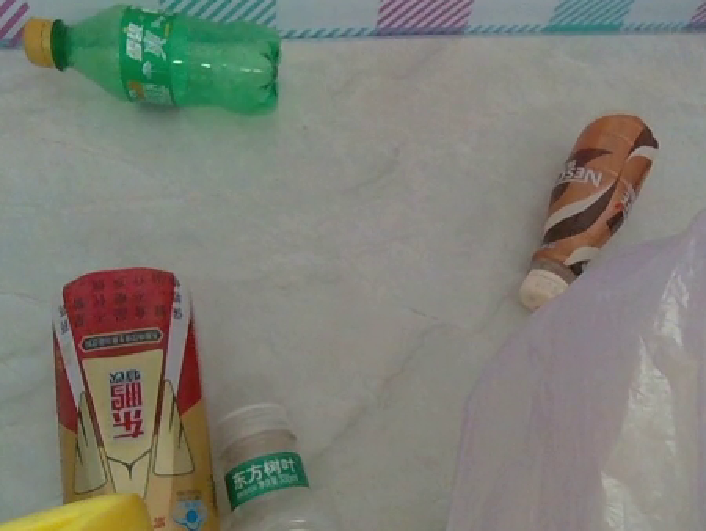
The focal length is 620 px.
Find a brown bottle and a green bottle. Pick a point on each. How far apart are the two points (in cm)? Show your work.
Brown bottle: at (590, 208), depth ~ 42.5 cm
Green bottle: at (173, 60), depth ~ 39.9 cm
Offset across the image ~ 29.3 cm
Depth offset = 42.5 - 39.9 = 2.6 cm
Distance = sqrt(offset across the image**2 + depth offset**2) = sqrt(29.3**2 + 2.6**2) = 29.4 cm
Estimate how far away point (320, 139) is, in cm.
46.1
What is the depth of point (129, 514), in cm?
8.7
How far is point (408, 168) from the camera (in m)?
0.467
